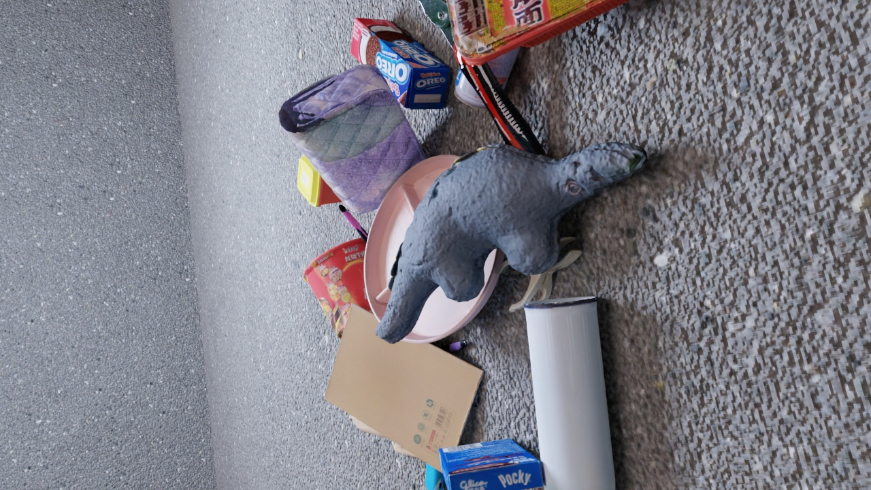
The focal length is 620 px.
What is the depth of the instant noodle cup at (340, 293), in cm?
91.4
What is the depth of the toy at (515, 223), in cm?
61.8
